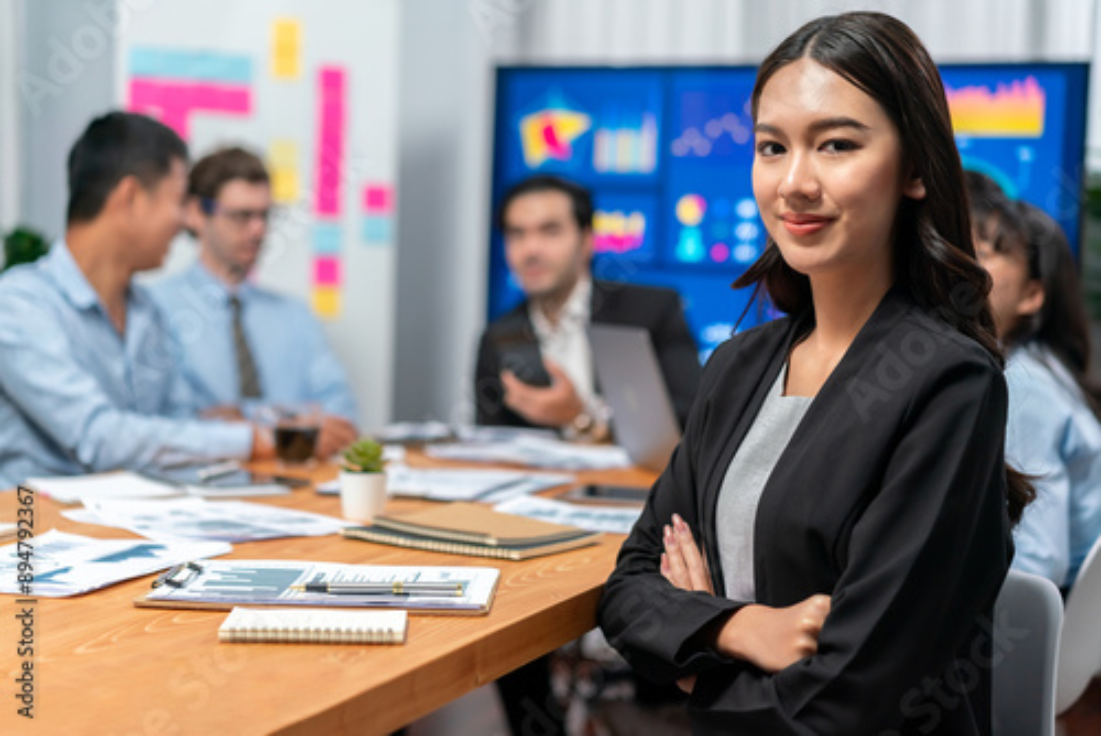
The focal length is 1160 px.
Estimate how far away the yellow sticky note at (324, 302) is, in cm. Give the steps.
Edges: (326, 286), (326, 318)
Actual size ≈ 11.8 cm
Size in pixels = 318 − 286 = 32 px
Distance from the camera = focal length × actual size / size in pixels = 1160 × 11.8 / 32 = 427.8 cm
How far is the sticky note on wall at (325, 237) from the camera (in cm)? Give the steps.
Edges: (325, 222), (325, 253)
Actual size ≈ 11.4 cm
Size in pixels = 253 − 222 = 31 px
Distance from the camera = focal length × actual size / size in pixels = 1160 × 11.4 / 31 = 426.6 cm
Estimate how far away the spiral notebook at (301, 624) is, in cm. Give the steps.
Edges: (221, 624), (407, 627)
Actual size ≈ 18.8 cm
Size in pixels = √((407 − 221)² + (627 − 624)²) = 186 px
Distance from the camera = focal length × actual size / size in pixels = 1160 × 18.8 / 186 = 117.2 cm
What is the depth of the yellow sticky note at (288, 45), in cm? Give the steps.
Edges: (287, 18), (285, 78)
Actual size ≈ 21.3 cm
Size in pixels = √((287 − 285)² + (78 − 18)²) = 60 px
Distance from the camera = focal length × actual size / size in pixels = 1160 × 21.3 / 60 = 411.8 cm
